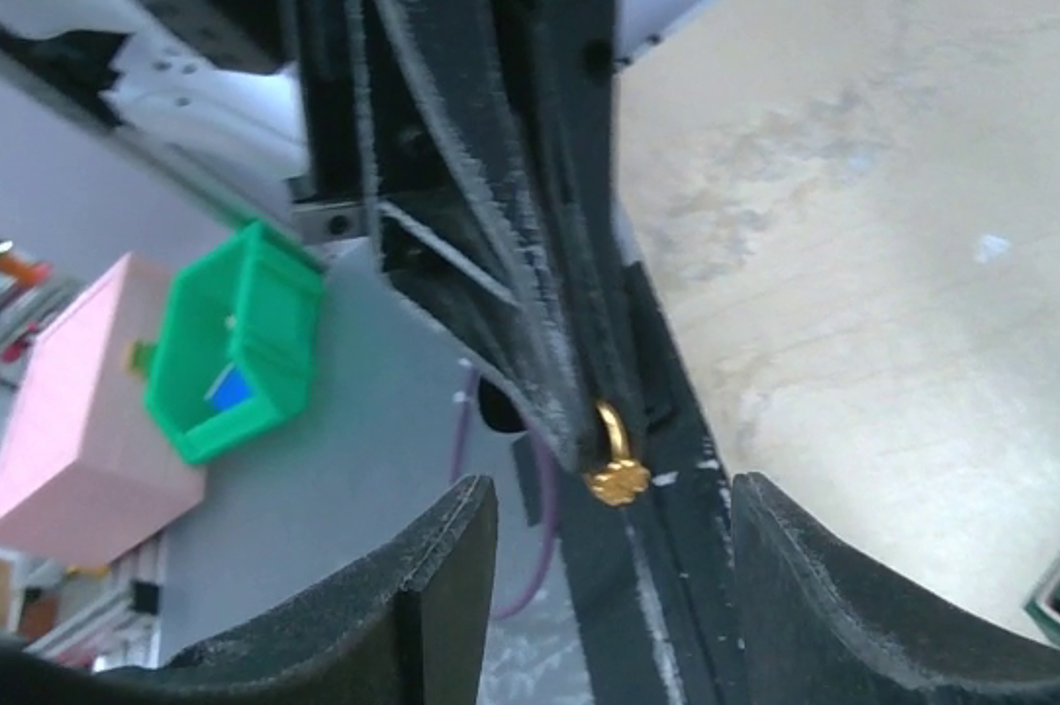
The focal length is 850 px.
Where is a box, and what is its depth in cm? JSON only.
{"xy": [95, 484], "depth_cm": 68.4}
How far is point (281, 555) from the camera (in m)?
0.65
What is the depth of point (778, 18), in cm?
61.2
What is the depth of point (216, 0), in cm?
26.1
